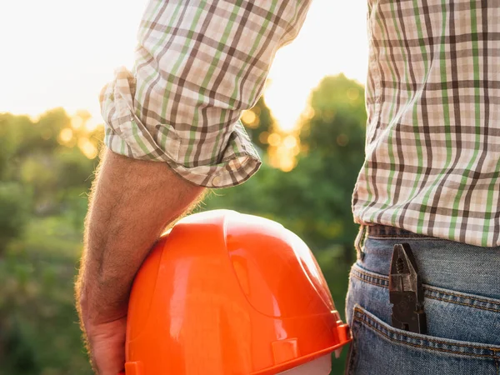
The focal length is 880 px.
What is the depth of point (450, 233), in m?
0.812
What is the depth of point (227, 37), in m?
0.799
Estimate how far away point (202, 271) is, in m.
0.961
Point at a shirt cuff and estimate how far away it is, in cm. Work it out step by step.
Location: (175, 143)
Edges: (102, 110), (253, 173)
Span in the image = sqrt((253 - 102)^2 + (173 - 110)^2) = 164 px
Real span: about 15.9 cm
Depth = focal length * real span / span in the image = 880 * 15.9 / 164 = 85.3 cm
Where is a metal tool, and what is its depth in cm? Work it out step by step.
Location: (406, 291)
Edges: (400, 244), (412, 331)
Span in the image = sqrt((412 - 400)^2 + (331 - 244)^2) = 88 px
Real span: about 8.4 cm
Depth = focal length * real span / span in the image = 880 * 8.4 / 88 = 84.0 cm
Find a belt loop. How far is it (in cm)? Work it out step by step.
Location: (360, 242)
Edges: (359, 260), (362, 224)
Span in the image = sqrt((362 - 359)^2 + (260 - 224)^2) = 36 px
Real span: about 3.9 cm
Depth = focal length * real span / span in the image = 880 * 3.9 / 36 = 95.3 cm
